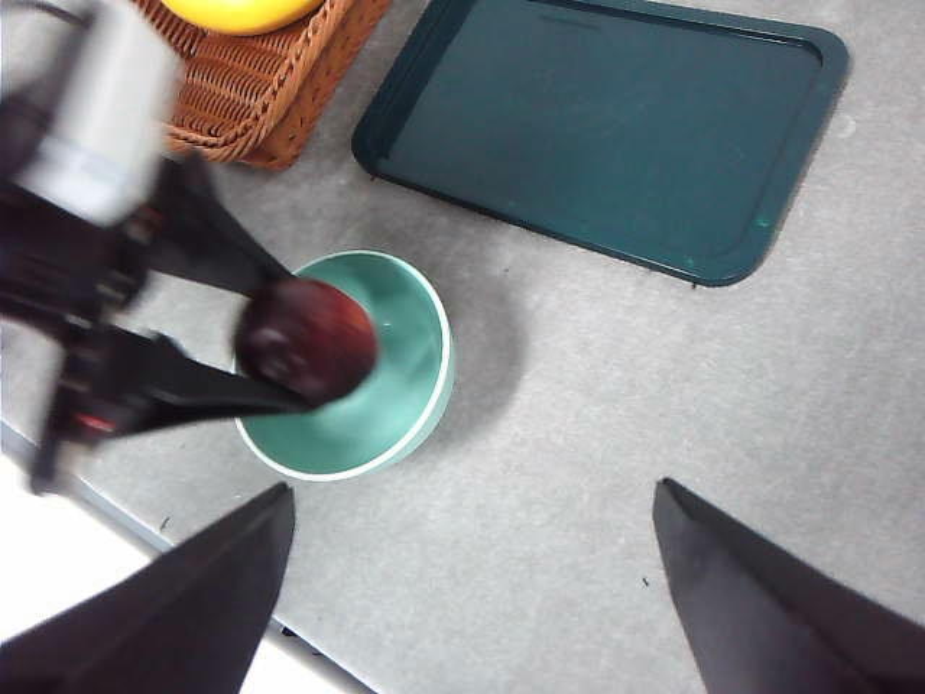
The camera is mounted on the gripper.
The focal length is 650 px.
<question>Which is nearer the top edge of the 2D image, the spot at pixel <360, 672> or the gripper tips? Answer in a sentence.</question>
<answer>The gripper tips are closer to the top edge than the spot at pixel <360, 672>.</answer>
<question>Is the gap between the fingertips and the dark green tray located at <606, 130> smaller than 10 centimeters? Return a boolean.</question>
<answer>false</answer>
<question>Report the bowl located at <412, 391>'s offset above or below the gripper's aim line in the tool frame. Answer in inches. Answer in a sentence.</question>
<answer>In the gripper frame, the vertical correction needed to align with the bowl located at <412, 391> is 3.3 inches down.</answer>
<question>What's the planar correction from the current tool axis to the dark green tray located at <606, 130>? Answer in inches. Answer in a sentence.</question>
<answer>Aligning the claw with the dark green tray located at <606, 130> in gripper coordinates takes 3.1 inches to the right and 2.0 inches up.</answer>
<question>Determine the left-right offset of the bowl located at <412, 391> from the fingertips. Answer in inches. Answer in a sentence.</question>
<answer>Laterally, the bowl located at <412, 391> lies away from the gripper tips by 1.4 inches to the left.</answer>
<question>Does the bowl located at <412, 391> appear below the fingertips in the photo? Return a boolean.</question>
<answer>False.</answer>
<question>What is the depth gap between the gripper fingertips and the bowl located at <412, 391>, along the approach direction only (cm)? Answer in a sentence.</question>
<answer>For the fingertips to be even with the bowl located at <412, 391>, the arm must advance 22.5 centimeters.</answer>
